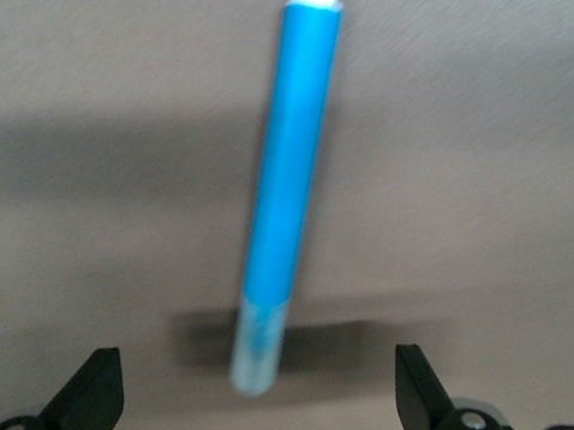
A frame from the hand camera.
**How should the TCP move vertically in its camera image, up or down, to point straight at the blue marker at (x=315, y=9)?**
Up

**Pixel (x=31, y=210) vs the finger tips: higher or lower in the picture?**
Higher

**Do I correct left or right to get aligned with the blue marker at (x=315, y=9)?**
Right

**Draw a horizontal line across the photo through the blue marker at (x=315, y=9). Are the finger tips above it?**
No

